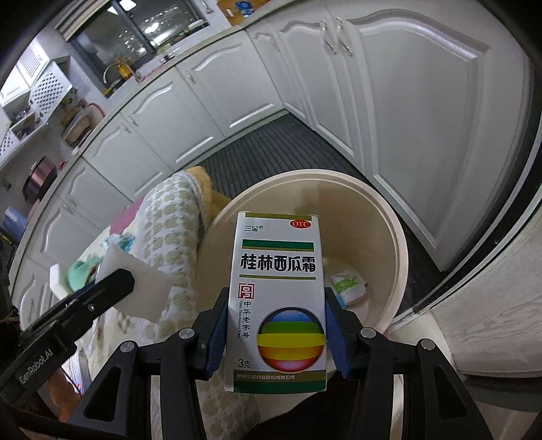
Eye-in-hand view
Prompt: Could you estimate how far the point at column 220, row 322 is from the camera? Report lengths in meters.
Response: 0.088 m

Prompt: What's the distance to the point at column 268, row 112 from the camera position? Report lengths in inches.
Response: 48.5 in

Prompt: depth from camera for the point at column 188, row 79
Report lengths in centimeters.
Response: 88.6 cm

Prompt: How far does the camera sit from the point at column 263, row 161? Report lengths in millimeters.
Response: 1083 mm

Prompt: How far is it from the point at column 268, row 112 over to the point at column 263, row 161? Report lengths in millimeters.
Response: 470 mm

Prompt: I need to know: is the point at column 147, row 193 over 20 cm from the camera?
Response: yes

